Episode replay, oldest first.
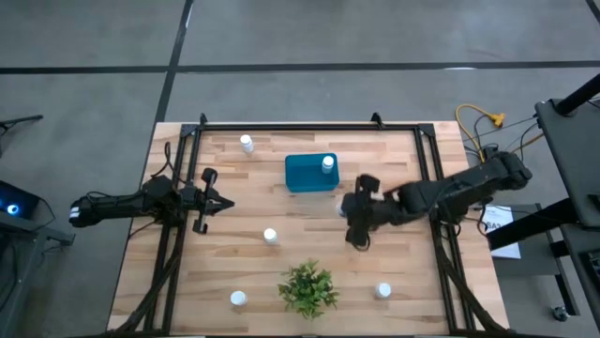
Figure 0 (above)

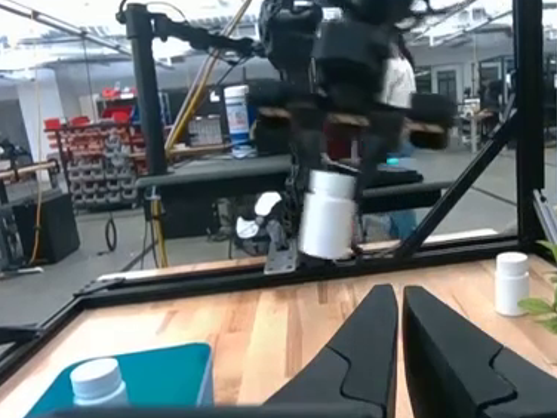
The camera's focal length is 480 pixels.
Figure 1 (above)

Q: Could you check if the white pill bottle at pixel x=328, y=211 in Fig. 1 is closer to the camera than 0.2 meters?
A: no
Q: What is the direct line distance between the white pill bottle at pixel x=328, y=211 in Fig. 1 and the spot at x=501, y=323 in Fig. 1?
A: ~0.303 meters
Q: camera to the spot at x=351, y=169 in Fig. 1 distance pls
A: ~0.398 meters
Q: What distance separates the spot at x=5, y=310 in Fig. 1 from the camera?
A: ~3.038 meters
